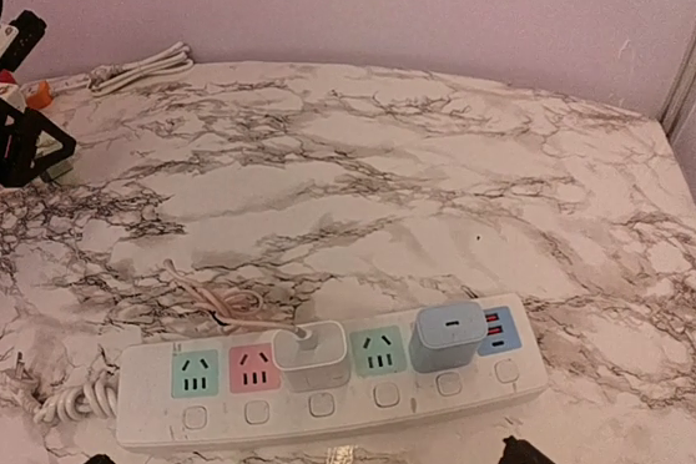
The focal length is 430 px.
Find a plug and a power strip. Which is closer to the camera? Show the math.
Plug: at (311, 358), depth ~ 23.8 cm
Power strip: at (200, 393), depth ~ 27.6 cm
Compare the depths: 23.8 < 27.6
Answer: plug
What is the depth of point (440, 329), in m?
0.239
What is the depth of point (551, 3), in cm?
40.0
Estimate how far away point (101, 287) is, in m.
0.374
